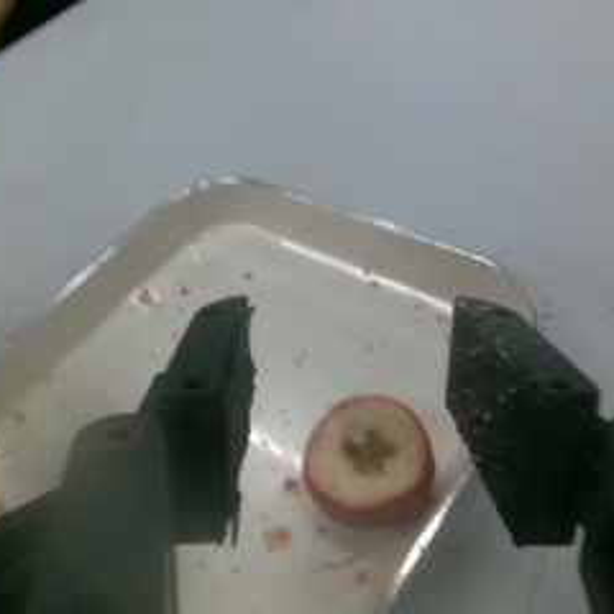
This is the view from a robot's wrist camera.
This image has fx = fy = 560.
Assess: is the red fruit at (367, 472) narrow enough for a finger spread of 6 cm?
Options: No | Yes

Yes

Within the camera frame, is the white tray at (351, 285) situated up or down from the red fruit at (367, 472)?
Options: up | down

up

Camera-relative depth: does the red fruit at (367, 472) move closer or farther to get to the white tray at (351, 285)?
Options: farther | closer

farther

